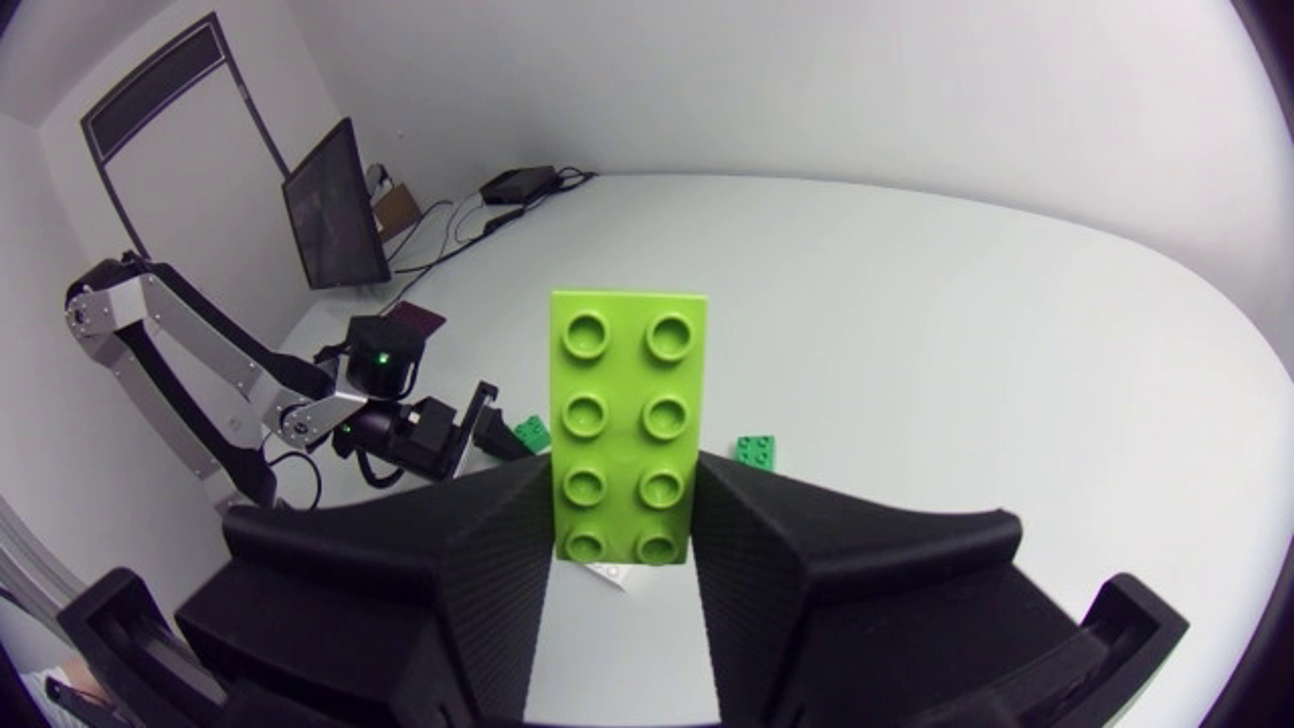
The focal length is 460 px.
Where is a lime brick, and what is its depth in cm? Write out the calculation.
Pixel: (629, 429)
Edge pixels: (550, 427), (698, 427)
Size in the image = 698 − 550 = 148 px
Real size ≈ 3.2 cm
Depth = focal length × real size ÷ size in the image = 460 × 3.2 ÷ 148 = 9.9 cm
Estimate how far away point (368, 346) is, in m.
0.32
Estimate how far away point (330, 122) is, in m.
1.98
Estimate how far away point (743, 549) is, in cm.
6.5
